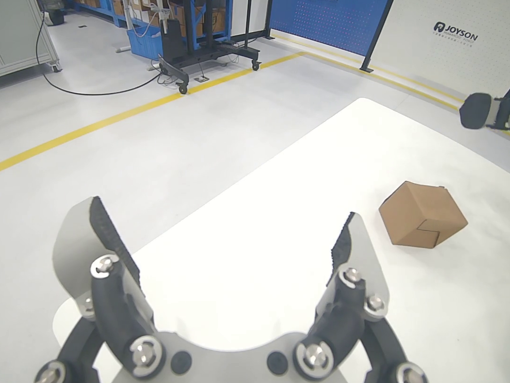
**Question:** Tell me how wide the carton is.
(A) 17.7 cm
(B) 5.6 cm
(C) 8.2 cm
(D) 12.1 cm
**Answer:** (D) 12.1 cm

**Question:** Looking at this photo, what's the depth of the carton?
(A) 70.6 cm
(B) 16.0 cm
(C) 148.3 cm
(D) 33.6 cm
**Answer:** (D) 33.6 cm

